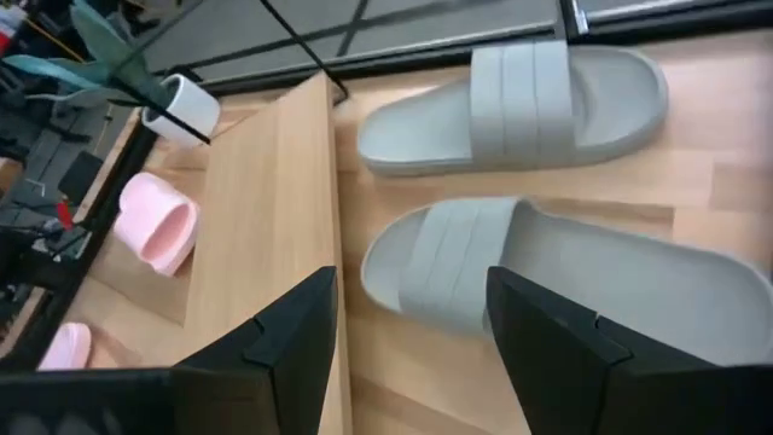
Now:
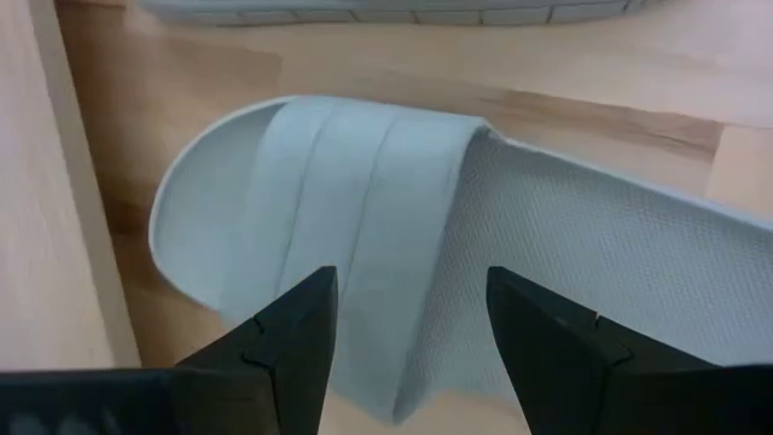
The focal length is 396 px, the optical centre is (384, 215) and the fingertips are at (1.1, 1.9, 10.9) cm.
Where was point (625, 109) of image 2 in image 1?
[618, 203]
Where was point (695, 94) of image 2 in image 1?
[656, 194]
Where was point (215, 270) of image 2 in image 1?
[391, 287]
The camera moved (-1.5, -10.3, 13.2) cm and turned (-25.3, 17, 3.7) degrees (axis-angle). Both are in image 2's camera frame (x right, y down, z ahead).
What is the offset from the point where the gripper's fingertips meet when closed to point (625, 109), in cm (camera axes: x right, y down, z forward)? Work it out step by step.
Match in image 1: (618, 203)
Lens distortion: small
Without the rotation = (618, 203) rotated by (25.3, -17, -3.7) degrees = (489, 13)
Parallax in x = 489 - 625 = -136 px
Pixels from centre = 489 - 384 = 105 px
Depth = (focal length * move right - pixels from centre * move ahead) / parallax = (396 * (-1.5) - 105 * 13.2) / (-136) = (-594 - 1386) / (-136) = -1980 / (-136) = 14.6 cm
Right of the camera = (x - centre x) * depth / focal length = (625 - 384) * 14.6 / 396 = 8.9 cm
Down from the camera = (y - centre y) * depth / focal length = (109 - 215) * 14.6 / 396 = -3.9 cm
Offset = (right, down, depth) - fingertips = (8.9, -3.9, 14.6) - (1.1, 1.9, 10.9) = (7.8, -5.8, 3.7) cm
Between the fingers? no
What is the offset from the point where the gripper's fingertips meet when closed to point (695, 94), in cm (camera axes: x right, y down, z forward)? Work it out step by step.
Match in image 1: (656, 194)
Lens distortion: small
Without the rotation = (656, 194) rotated by (25.3, -17, -3.7) degrees = (523, 4)
Parallax in x = 523 - 695 = -172 px
Pixels from centre = 523 - 384 = 139 px
Depth = (focal length * move right - pixels from centre * move ahead) / parallax = (396 * (-1.5) - 139 * 13.2) / (-172) = (-594 - 1834.8) / (-172) = -2428.8 / (-172) = 14.1 cm
Right of the camera = (x - centre x) * depth / focal length = (695 - 384) * 14.1 / 396 = 11.1 cm
Down from the camera = (y - centre y) * depth / focal length = (94 - 215) * 14.1 / 396 = -4.3 cm
Offset = (right, down, depth) - fingertips = (11.1, -4.3, 14.1) - (1.1, 1.9, 10.9) = (10.0, -6.2, 3.2) cm
Between the fingers? no
